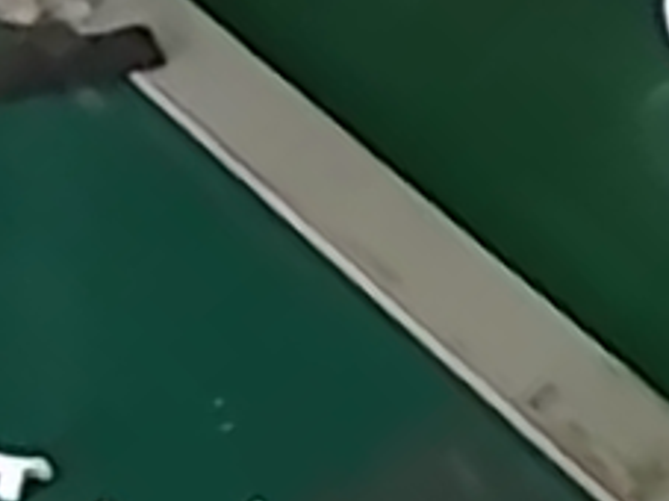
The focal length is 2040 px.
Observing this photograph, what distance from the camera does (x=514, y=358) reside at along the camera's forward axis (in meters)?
0.605

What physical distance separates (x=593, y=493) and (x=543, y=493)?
16mm

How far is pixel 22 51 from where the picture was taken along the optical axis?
0.690 metres

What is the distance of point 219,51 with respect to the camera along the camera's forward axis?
0.705m

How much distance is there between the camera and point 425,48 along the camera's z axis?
2.674 ft

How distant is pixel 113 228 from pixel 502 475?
150 mm

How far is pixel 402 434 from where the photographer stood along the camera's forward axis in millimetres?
573

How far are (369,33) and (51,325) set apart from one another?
26.4 cm

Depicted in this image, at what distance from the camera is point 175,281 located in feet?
2.004

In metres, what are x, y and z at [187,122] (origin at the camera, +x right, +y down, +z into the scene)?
(-0.048, -0.042, 0.660)

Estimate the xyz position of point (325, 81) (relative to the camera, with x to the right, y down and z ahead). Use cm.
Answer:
(-0.4, -6.8, 82.4)

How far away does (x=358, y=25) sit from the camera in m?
0.822

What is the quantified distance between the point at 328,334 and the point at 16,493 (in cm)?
10.3

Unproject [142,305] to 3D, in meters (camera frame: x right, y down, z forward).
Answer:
(-0.057, 0.016, 0.607)

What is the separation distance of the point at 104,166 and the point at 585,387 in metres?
0.170

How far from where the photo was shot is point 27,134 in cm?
66.5

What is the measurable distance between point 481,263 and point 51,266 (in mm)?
133

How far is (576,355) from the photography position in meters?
0.606
